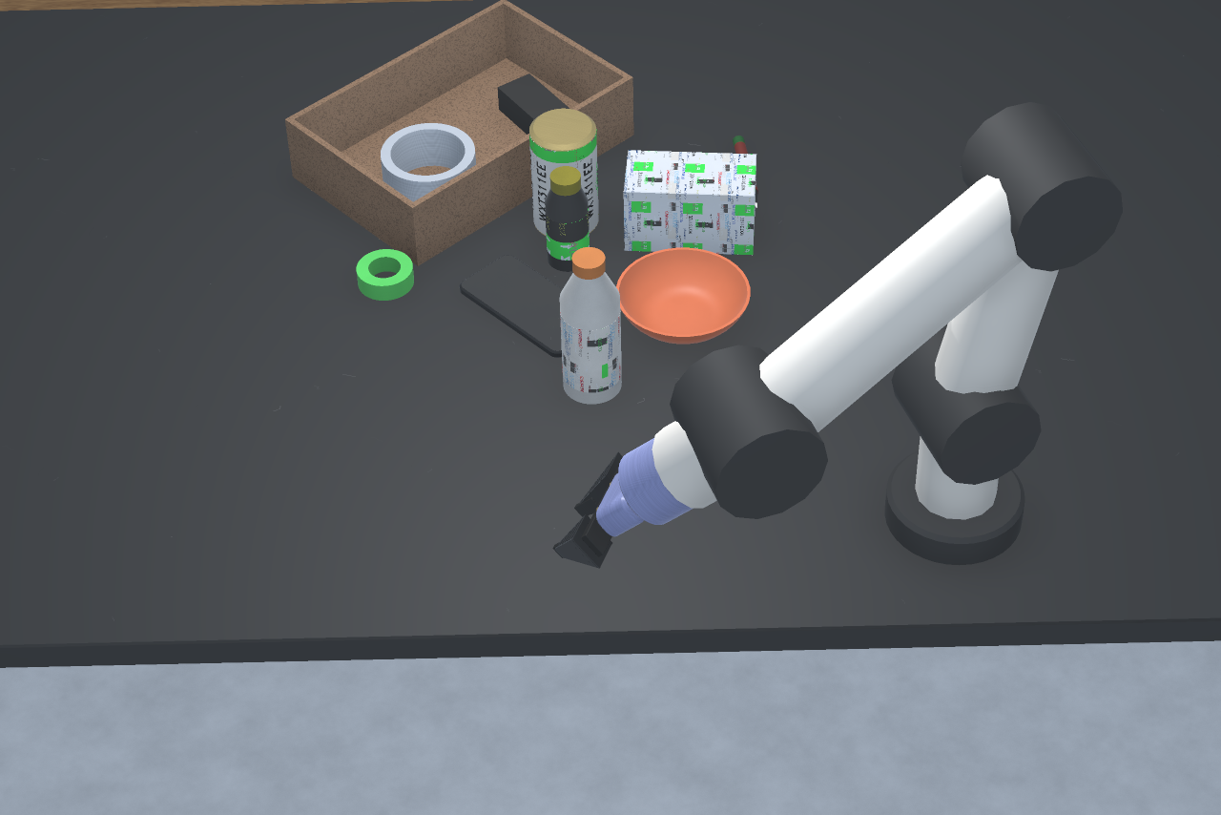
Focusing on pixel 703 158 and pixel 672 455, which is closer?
pixel 672 455

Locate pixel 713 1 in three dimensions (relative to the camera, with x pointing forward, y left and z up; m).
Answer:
(2.807, -0.115, 0.457)

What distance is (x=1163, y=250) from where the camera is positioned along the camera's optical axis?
2.487 meters

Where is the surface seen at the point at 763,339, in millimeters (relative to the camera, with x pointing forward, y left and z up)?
(2403, -147, 66)

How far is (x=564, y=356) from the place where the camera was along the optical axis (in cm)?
232.1

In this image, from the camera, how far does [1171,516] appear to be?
222.6 centimetres

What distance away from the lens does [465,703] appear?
2.933 meters

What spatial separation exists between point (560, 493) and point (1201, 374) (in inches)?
24.45

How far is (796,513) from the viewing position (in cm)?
223.6

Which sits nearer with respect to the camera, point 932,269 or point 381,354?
point 932,269

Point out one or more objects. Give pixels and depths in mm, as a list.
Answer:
- can (560,149): 2428 mm

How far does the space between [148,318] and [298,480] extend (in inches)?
11.00

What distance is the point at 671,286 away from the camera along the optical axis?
2.449 metres

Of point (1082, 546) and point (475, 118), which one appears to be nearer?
point (1082, 546)

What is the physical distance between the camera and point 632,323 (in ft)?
7.802

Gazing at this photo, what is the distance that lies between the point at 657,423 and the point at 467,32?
57.3 centimetres

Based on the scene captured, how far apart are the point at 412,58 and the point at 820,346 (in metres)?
0.851

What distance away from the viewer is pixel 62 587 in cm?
218.8
